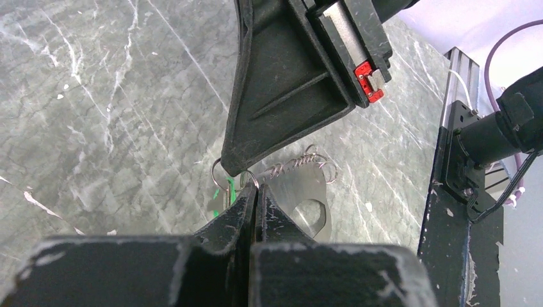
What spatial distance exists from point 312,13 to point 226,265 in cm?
11.3

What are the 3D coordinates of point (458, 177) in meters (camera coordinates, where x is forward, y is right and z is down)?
(0.372, 0.255, 0.030)

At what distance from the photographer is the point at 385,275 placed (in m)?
0.031

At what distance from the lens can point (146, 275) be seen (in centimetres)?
3.1

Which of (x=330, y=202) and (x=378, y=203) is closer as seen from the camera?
(x=330, y=202)

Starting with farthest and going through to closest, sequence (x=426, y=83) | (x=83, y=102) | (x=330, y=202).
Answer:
1. (x=426, y=83)
2. (x=330, y=202)
3. (x=83, y=102)

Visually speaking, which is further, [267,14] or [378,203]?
[378,203]

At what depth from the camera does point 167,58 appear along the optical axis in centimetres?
27.8

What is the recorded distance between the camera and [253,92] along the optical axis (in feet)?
0.477

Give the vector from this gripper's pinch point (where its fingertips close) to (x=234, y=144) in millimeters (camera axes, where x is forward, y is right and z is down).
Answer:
(6, -14, -23)

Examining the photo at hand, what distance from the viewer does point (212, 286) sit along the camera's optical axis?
46mm

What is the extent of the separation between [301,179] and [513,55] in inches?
22.52

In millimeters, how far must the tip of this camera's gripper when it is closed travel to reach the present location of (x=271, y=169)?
121

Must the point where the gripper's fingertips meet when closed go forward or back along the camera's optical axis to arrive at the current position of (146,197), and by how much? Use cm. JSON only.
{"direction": "forward", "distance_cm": 6.5}

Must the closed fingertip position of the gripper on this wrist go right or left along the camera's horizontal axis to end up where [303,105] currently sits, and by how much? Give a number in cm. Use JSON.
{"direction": "right", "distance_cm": 2.4}

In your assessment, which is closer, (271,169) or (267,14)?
(267,14)

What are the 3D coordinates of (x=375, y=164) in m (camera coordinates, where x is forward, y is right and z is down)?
(0.332, 0.126, 0.011)

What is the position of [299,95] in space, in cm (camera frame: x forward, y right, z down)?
(15.0, 1.6, -3.2)

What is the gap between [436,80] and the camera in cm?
49.0

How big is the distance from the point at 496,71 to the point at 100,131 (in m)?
0.728

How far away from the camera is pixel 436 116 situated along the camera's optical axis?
435mm

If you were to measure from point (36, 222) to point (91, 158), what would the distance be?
54 mm

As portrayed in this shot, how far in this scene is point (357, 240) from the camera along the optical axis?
275 mm

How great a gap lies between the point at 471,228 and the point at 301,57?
0.344m

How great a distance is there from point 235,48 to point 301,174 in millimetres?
165

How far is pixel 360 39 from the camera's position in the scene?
0.120 m

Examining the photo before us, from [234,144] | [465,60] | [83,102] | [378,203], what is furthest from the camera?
[465,60]
